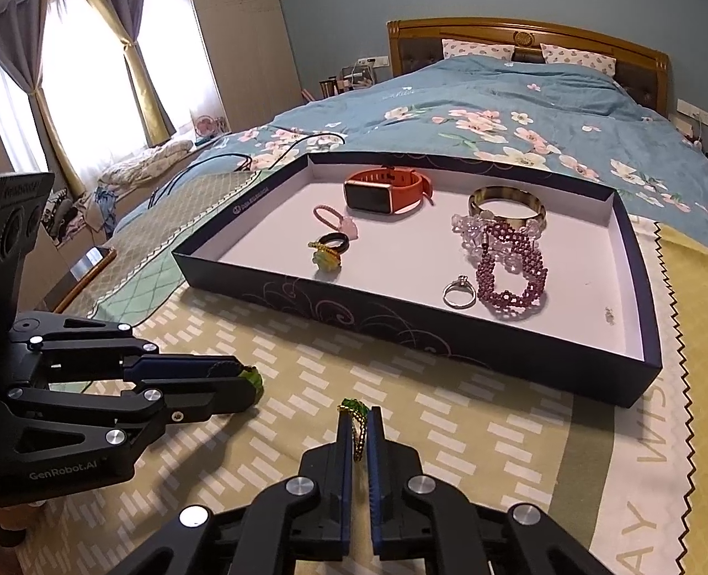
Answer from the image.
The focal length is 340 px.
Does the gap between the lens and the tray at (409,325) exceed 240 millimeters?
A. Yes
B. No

B. No

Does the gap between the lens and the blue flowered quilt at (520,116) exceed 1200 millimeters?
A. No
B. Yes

A. No

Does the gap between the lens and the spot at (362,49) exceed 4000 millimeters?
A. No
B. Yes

A. No

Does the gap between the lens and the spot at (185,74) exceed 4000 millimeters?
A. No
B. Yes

A. No

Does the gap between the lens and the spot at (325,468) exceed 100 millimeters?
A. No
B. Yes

A. No

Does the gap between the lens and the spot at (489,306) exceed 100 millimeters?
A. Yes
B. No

A. Yes

